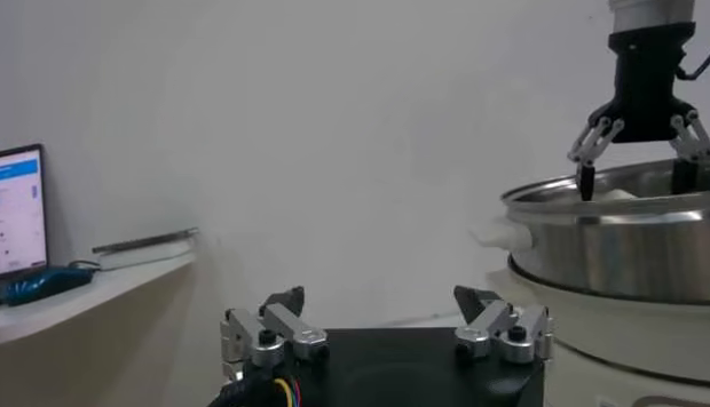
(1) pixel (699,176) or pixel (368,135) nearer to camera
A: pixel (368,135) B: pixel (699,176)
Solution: B: pixel (699,176)
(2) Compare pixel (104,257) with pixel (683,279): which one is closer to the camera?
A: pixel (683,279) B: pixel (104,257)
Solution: A: pixel (683,279)
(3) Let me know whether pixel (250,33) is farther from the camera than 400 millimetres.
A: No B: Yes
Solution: B: Yes
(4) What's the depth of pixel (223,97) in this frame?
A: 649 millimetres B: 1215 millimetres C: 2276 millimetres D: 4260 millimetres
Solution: A: 649 millimetres
